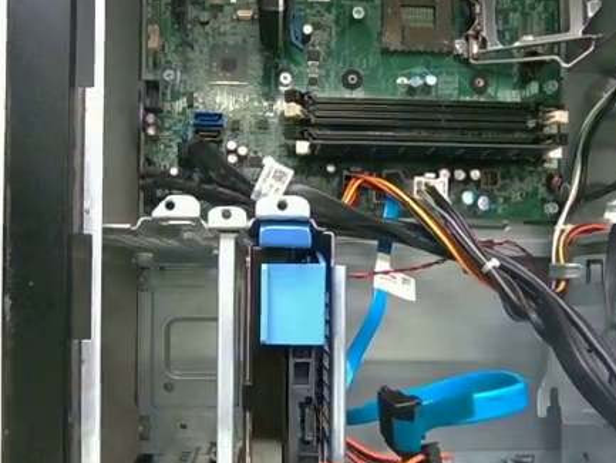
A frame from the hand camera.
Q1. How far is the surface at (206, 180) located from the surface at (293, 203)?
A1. 10.6 centimeters

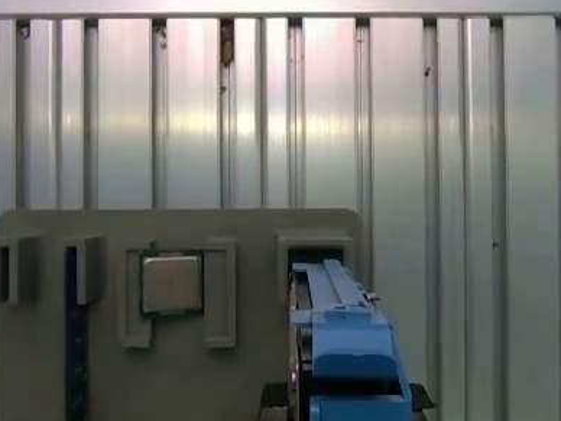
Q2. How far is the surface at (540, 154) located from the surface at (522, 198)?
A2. 2.9 centimeters

